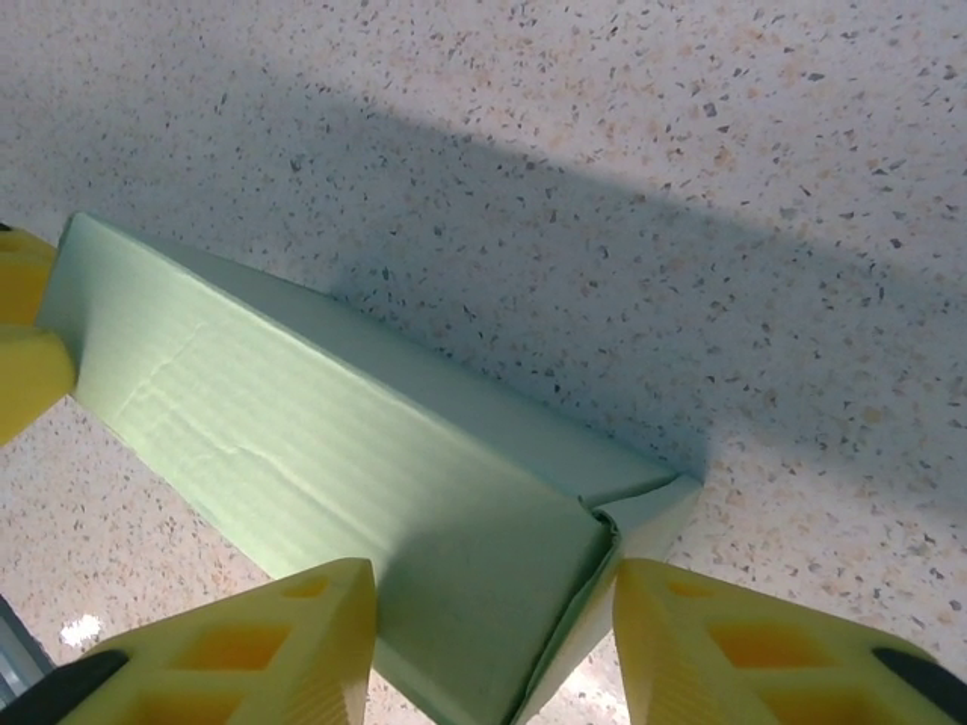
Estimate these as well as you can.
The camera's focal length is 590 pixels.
Input: In the approach direction, what's the distance between the fingertips and the paper box at (321, 437)? (in cm)
Output: Approx. 2.1 cm.
Input: From the hand camera, give the paper box at (321, 437)'s vertical offset from the gripper centerline. (in cm)
Output: Jog 1.4 cm up.
Input: Is the paper box at (321, 437) on the gripper's right or left side?
Output: left
